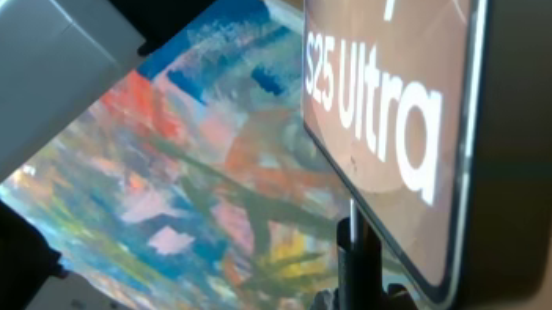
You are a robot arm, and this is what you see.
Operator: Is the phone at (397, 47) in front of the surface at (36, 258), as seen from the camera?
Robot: Yes
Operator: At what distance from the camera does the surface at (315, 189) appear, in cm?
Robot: 107.7 cm
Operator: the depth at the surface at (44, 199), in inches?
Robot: 54.4 in
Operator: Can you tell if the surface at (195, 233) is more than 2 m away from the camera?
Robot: No
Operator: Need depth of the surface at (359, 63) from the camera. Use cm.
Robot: 6.7 cm
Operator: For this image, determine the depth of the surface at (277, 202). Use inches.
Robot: 45.0 in
